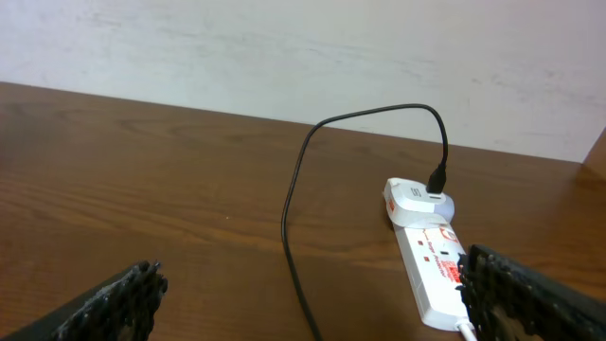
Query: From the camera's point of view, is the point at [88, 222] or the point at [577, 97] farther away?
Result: The point at [577, 97].
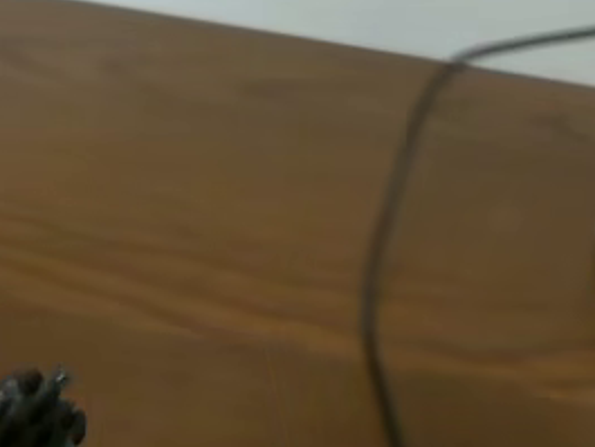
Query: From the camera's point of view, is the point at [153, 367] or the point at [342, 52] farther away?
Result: The point at [342, 52].
